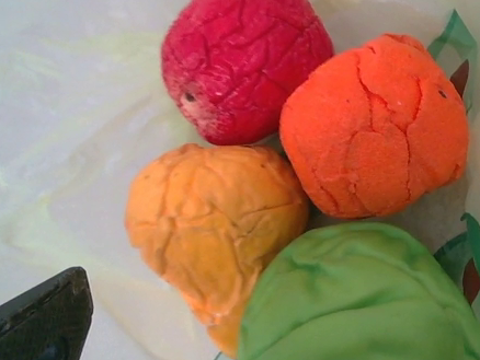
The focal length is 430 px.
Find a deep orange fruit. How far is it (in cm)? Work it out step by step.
Position in the image: (376, 123)
Opposite edges: (296, 173), (452, 84)
Size in the image = √((452 − 296)² + (173 − 84)²) = 180 px
Real size ≈ 5.5 cm
Distance from the camera = focal length × real size ÷ size in the image = 430 × 5.5 ÷ 180 = 13.1 cm
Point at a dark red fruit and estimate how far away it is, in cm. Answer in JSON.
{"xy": [246, 57], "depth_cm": 15.2}
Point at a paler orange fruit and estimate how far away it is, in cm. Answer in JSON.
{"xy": [213, 222], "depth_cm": 14.2}
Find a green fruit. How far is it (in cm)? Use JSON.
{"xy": [360, 327], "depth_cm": 10.3}
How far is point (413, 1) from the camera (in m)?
0.185
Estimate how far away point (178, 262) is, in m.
0.147
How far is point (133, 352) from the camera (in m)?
0.220
